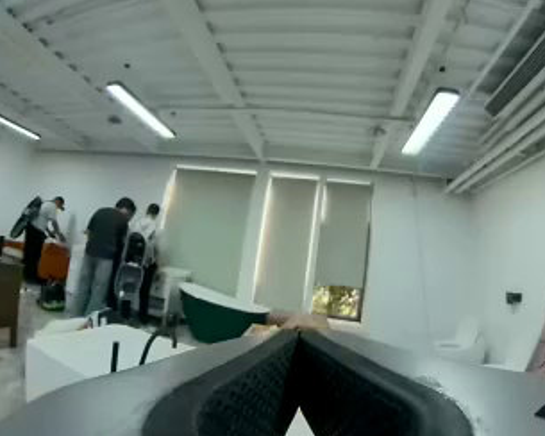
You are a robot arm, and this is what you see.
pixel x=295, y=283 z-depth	154.0 inches
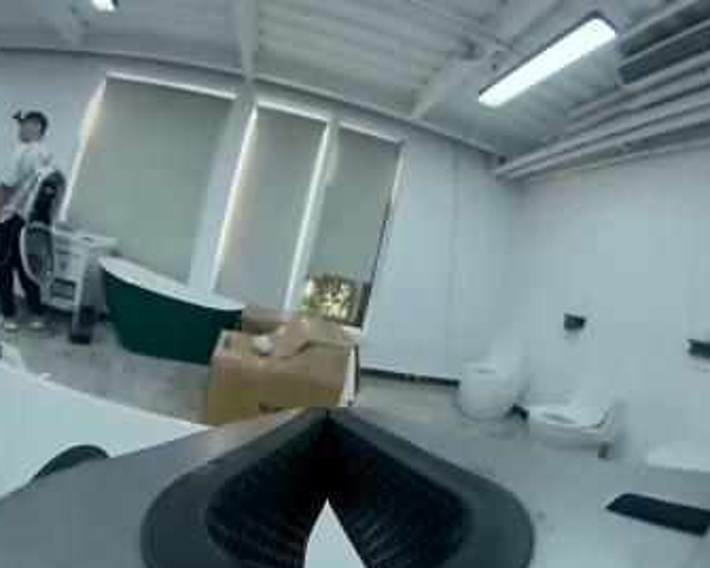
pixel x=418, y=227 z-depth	132.6 inches
